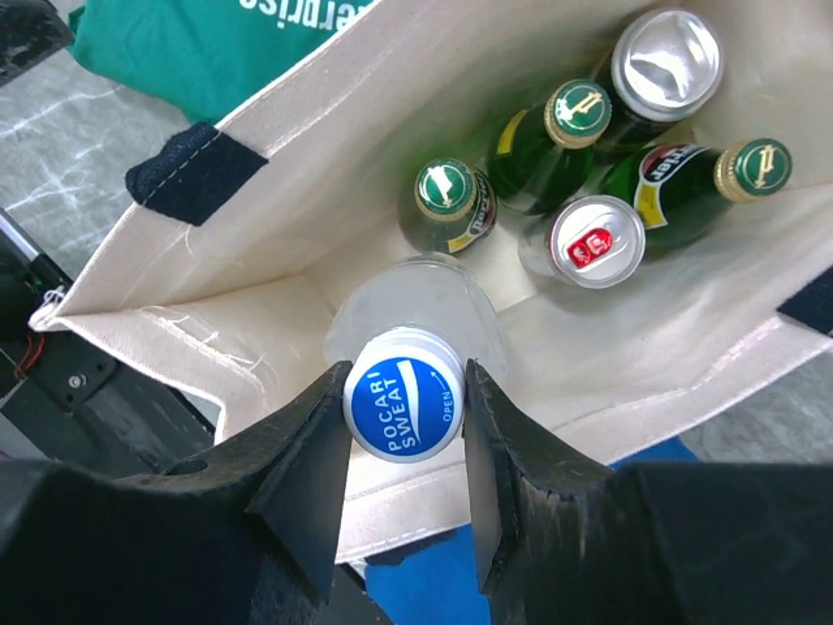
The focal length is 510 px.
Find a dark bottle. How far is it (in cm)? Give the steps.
Pixel: (539, 162)
Edges: (518, 114), (585, 180)
Size in pixels = √((585 - 518)² + (180 - 114)²) = 94 px
Actual size ≈ 5.6 cm
Distance = focal length · actual size / size in pixels = 510 · 5.6 / 94 = 30.4 cm
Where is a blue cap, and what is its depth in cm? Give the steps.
Pixel: (404, 387)
Edges: (404, 328), (404, 462)
Size in pixels = 462 - 328 = 134 px
Actual size ≈ 3.3 cm
Distance = focal length · actual size / size in pixels = 510 · 3.3 / 134 = 12.6 cm
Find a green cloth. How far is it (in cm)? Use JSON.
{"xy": [201, 55], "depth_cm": 36.7}
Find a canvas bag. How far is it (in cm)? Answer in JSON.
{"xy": [221, 306], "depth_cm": 24.9}
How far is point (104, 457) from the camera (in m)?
0.449
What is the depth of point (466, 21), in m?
0.203
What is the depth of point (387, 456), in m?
0.125
